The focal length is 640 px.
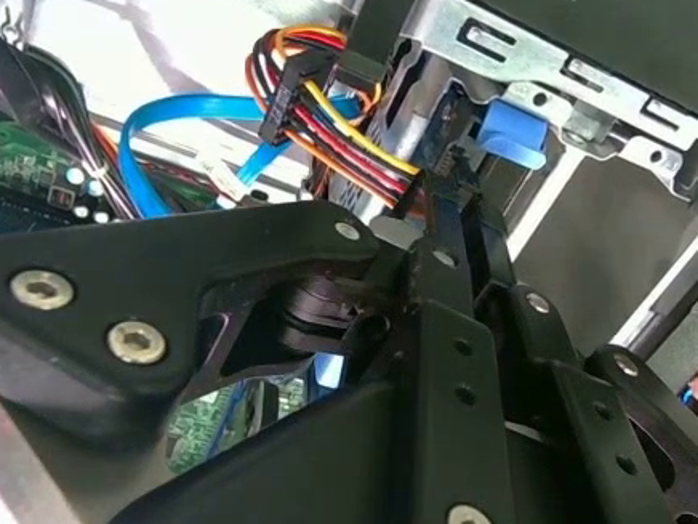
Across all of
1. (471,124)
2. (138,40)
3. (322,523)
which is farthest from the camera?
(138,40)

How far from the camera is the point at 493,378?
0.285ft

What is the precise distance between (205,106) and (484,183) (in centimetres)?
8.3

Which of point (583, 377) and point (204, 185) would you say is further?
point (204, 185)

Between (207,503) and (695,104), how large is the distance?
126 mm

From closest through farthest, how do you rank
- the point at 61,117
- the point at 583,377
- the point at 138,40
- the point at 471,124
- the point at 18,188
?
the point at 583,377
the point at 471,124
the point at 61,117
the point at 138,40
the point at 18,188

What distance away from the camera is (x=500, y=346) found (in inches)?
4.59

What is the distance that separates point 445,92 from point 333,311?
7.4cm

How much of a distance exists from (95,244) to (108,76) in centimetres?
24.9

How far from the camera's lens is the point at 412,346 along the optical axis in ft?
0.292

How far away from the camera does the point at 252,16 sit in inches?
11.33

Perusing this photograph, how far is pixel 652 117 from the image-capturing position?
0.451 ft

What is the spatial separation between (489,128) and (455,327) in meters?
0.072

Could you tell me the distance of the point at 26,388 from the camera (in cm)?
6.9

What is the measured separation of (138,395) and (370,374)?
1.62 inches

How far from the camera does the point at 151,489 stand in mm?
70

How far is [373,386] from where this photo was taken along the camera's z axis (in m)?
0.088

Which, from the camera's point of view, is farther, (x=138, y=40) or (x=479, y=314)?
(x=138, y=40)

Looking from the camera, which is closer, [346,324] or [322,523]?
[322,523]

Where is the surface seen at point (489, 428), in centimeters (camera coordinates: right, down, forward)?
(1.7, 2.0, 7.7)

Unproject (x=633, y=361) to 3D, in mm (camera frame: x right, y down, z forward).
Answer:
(55, 19, 119)

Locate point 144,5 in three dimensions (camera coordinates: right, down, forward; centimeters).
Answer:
(-8.9, -11.2, 28.4)

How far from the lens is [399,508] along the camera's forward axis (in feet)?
0.217
